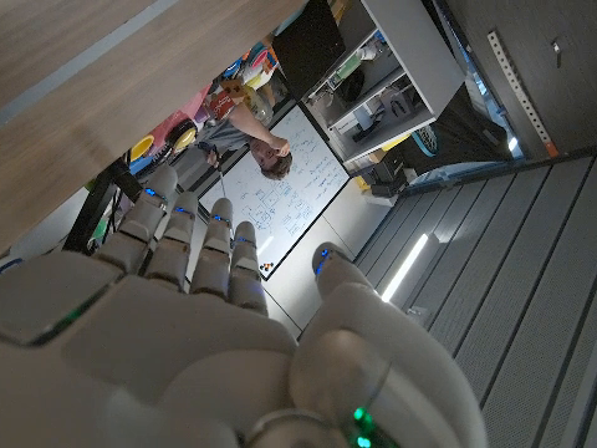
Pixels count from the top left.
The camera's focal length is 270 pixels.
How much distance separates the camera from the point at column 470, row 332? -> It's 1582mm away.
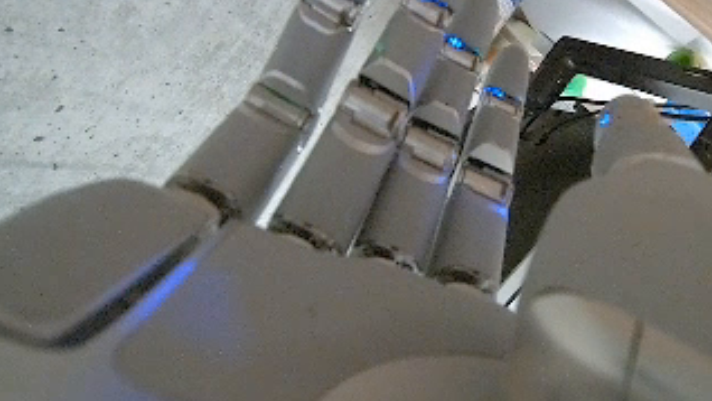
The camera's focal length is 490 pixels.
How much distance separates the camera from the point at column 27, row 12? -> It's 446mm away.
